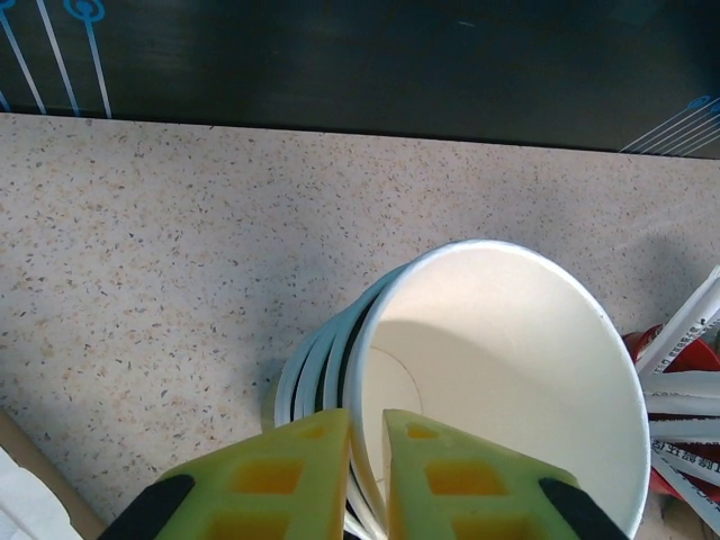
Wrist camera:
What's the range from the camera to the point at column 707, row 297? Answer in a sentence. The photo places the point at column 707, row 297 at a depth of 21 cm.
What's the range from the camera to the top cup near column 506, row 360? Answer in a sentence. The photo places the top cup near column 506, row 360 at a depth of 15 cm.
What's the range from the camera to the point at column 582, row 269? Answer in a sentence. The photo places the point at column 582, row 269 at a depth of 41 cm.
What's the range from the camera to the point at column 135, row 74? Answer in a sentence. The photo places the point at column 135, row 74 at a depth of 26 cm.
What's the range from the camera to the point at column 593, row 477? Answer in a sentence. The photo places the point at column 593, row 477 at a depth of 12 cm.
